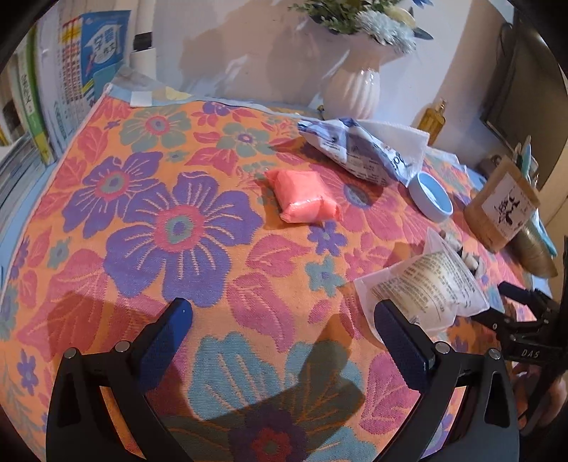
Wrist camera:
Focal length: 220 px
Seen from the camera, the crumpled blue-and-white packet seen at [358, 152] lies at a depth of 20.9 cm.
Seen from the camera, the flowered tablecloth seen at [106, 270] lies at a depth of 10.8 cm.
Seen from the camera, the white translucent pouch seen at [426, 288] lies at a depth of 10.8 cm.
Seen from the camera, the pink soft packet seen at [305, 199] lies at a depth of 15.0 cm.
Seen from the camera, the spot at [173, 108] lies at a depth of 23.3 cm.
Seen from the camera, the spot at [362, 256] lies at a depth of 15.9 cm.
